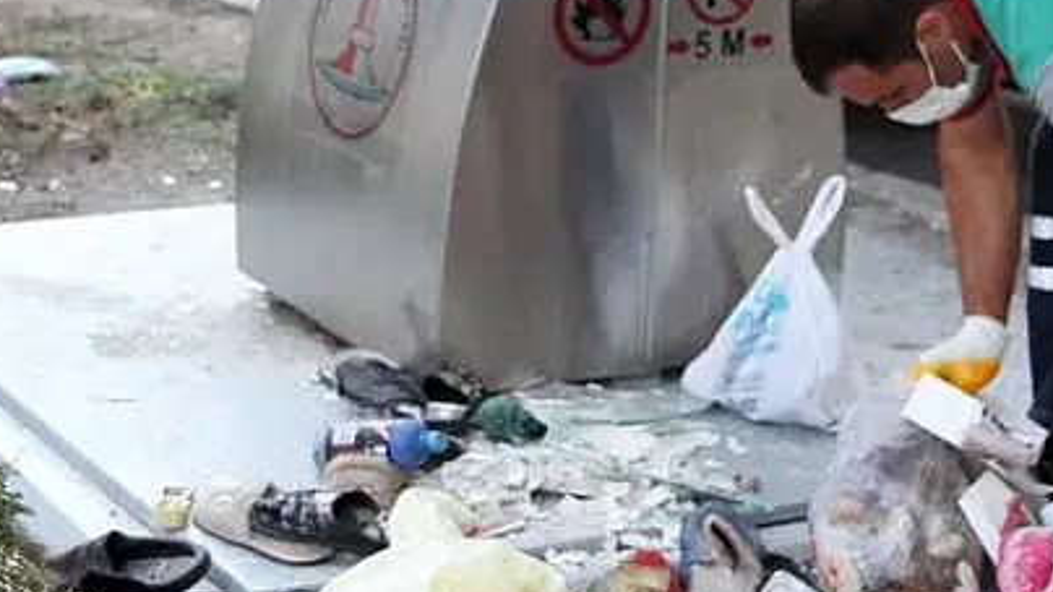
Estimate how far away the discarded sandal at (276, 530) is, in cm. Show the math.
Opposite edges: (190, 521), (384, 529)
Physical size ≈ 29.7 cm
Size in pixels = √((384 − 190)² + (529 − 521)²) = 194 px
Focal length ≈ 2790 px
Distance from the camera = focal length × physical size ÷ size in pixels = 2790 × 29.7 ÷ 194 = 427.1 cm
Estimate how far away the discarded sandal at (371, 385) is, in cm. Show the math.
Opposite edges: (332, 363), (423, 407)
Physical size ≈ 17.7 cm
Size in pixels = √((423 − 332)² + (407 − 363)²) = 101 px
Distance from the camera = focal length × physical size ÷ size in pixels = 2790 × 17.7 ÷ 101 = 488.9 cm
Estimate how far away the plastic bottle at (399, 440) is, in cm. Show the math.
Opposite edges: (323, 434), (463, 450)
Physical size ≈ 23.3 cm
Size in pixels = √((463 − 323)² + (450 − 434)²) = 141 px
Distance from the camera = focal length × physical size ÷ size in pixels = 2790 × 23.3 ÷ 141 = 461.0 cm
